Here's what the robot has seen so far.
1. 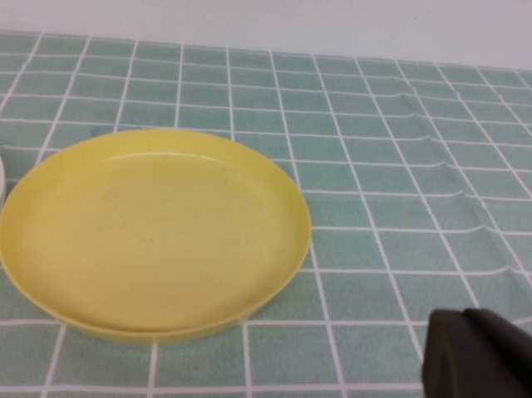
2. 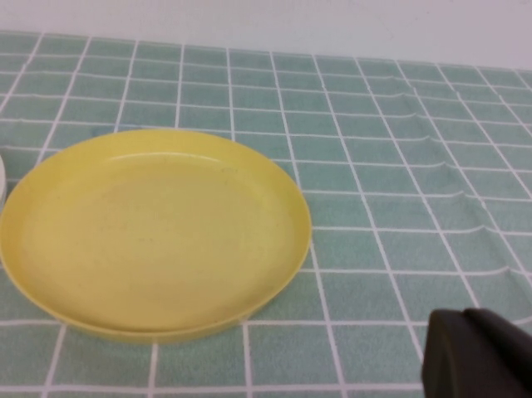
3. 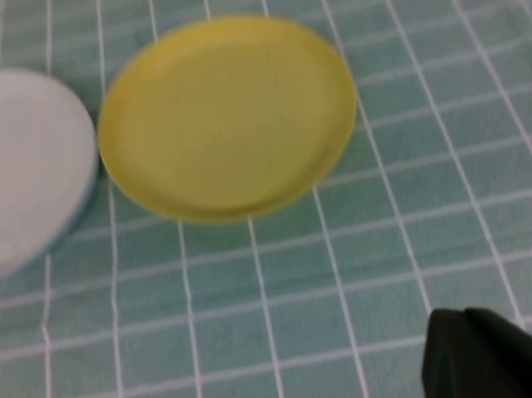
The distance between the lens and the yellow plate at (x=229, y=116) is 379 mm.
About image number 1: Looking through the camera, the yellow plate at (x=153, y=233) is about 325 mm away.
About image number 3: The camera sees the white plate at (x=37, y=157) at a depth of 384 mm.
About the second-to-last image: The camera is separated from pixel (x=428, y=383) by 113 mm.
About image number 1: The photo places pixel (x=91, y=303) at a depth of 278 mm.
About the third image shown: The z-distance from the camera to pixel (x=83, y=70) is 419 mm.
